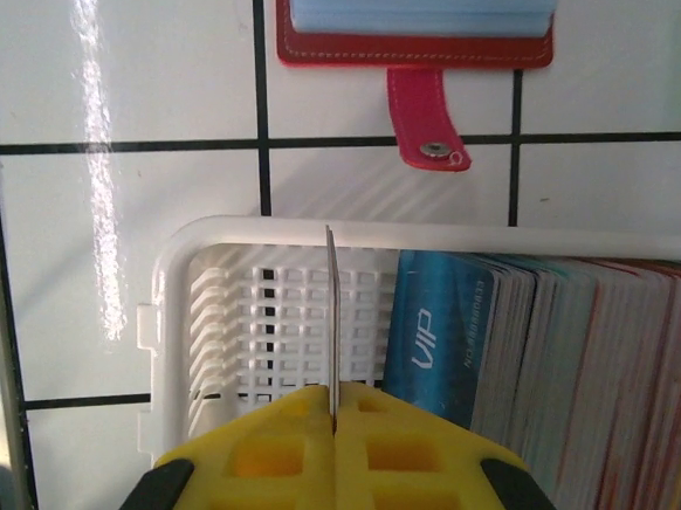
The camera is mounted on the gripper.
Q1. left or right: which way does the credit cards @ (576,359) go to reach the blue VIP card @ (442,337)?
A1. left

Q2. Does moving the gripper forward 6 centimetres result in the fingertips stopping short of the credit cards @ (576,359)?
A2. no

